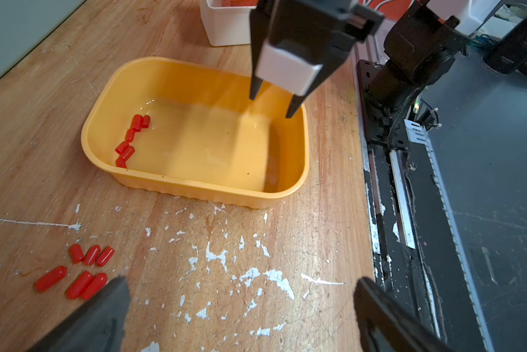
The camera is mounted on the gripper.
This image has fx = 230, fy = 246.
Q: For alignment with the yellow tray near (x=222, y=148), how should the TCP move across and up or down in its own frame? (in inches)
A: left by 0.9 inches / down by 1.8 inches
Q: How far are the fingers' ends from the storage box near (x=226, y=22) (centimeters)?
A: 41.1 centimeters
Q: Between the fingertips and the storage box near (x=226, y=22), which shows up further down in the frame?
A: the fingertips
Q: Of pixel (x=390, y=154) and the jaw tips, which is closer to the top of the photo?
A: pixel (x=390, y=154)
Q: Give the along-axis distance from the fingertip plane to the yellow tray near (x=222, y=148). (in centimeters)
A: 23.3 centimeters
